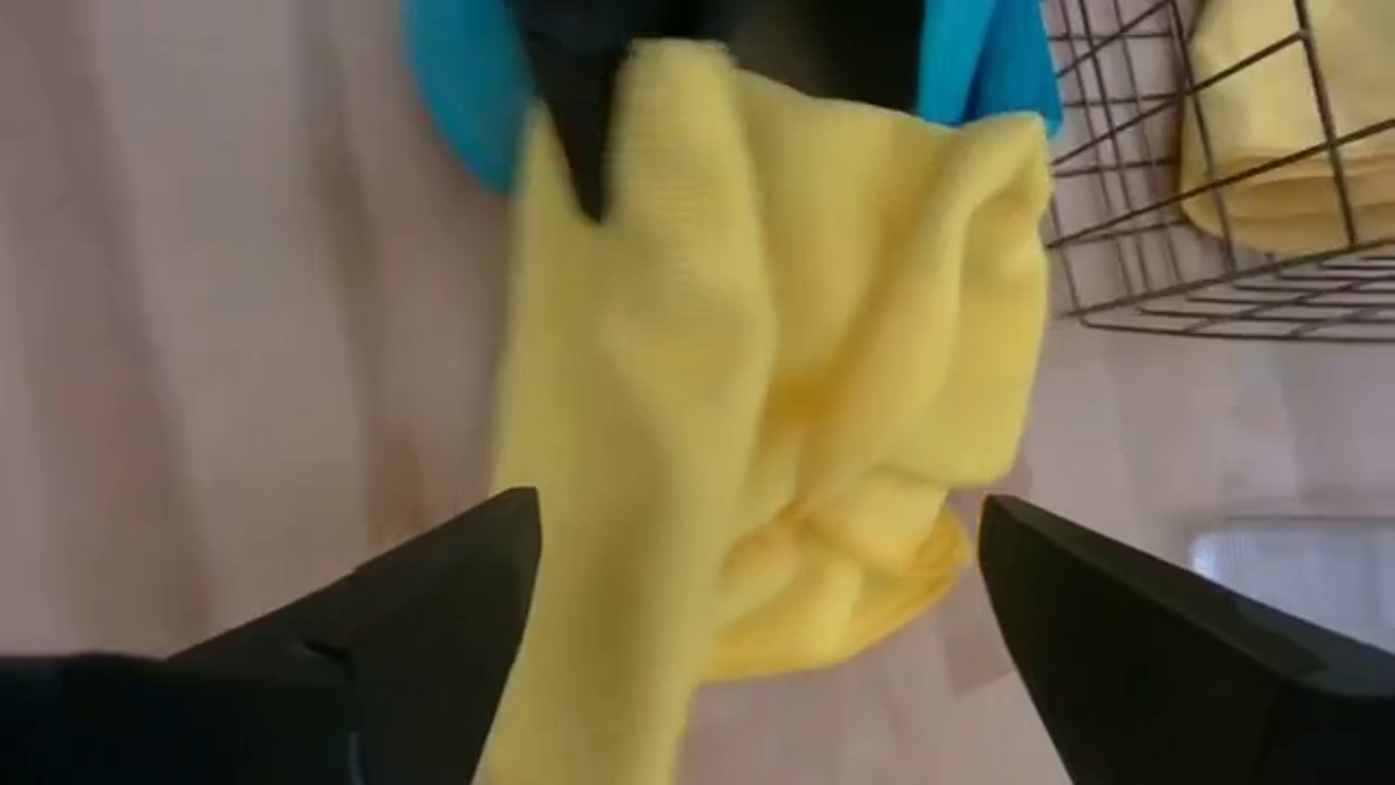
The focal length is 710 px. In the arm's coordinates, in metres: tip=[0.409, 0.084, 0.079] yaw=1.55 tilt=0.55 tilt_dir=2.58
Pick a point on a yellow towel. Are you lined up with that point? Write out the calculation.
Yellow towel: pixel (761, 373)
Going straight down, the gripper lands at: (718, 508)
Offset right in the picture ≈ 0.006 m
Offset up in the picture ≈ 0.025 m
Picture right, in the arm's axes = (cos(yaw), sin(yaw)) = (cos(1.55), sin(1.55)) = (0.021, 1.000)
Picture up, in the arm's axes = (-sin(yaw), cos(yaw)) = (-1.000, 0.021)
Move = offset right · picture right + offset up · picture up = 0.006 · (0.021, 1.000) + 0.025 · (-1.000, 0.021) = (-0.025, 0.007) m
Goal = tip + move = (0.409, 0.084) + (-0.025, 0.007) = (0.384, 0.091) m
Distance to move = √((-0.025)² + 0.007²) = 0.026 m
Lined up (within 0.02 m)? 0.026 ≥ 0.02, so no
